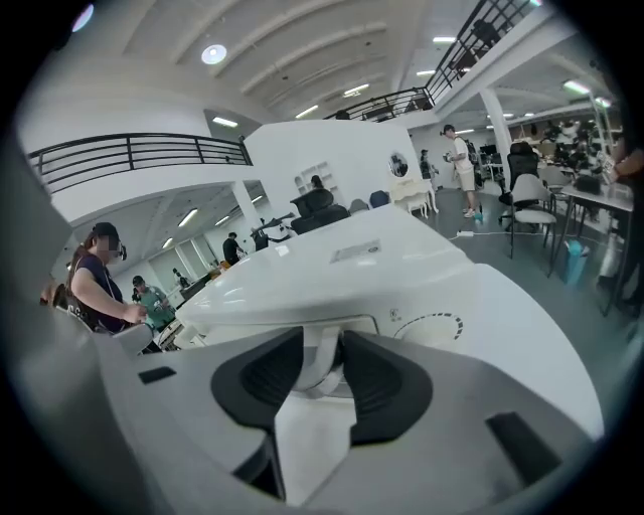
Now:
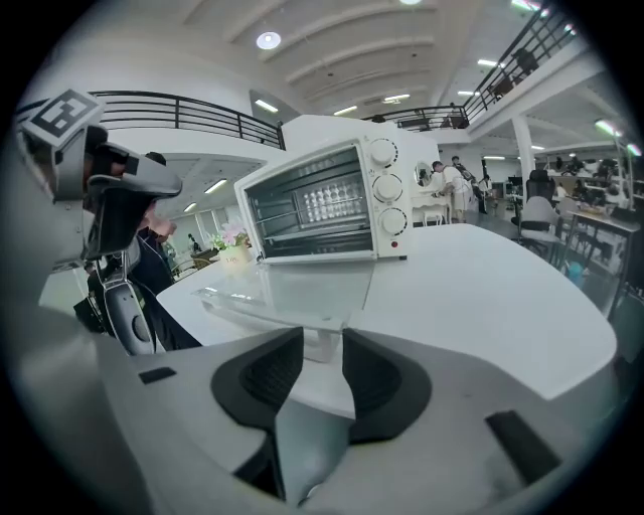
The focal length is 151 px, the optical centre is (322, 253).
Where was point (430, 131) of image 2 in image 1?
[395, 117]
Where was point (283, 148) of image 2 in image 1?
[249, 163]
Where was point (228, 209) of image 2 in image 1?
[207, 235]
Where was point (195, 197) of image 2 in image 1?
[171, 232]
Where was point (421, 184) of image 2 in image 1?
[398, 175]
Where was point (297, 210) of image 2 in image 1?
hidden
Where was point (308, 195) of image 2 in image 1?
hidden
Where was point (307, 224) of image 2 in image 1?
hidden
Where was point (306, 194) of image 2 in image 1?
hidden
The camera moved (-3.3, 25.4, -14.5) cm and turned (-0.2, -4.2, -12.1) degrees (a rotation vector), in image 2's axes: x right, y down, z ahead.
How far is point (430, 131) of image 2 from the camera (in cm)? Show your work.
In image 1: (395, 117)
Lens distortion: too large to triangulate
Depth by eye ≈ 334.3 cm
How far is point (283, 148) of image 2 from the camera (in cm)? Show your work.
In image 1: (249, 163)
Lens distortion: too large to triangulate
Depth by eye ≈ 403.5 cm
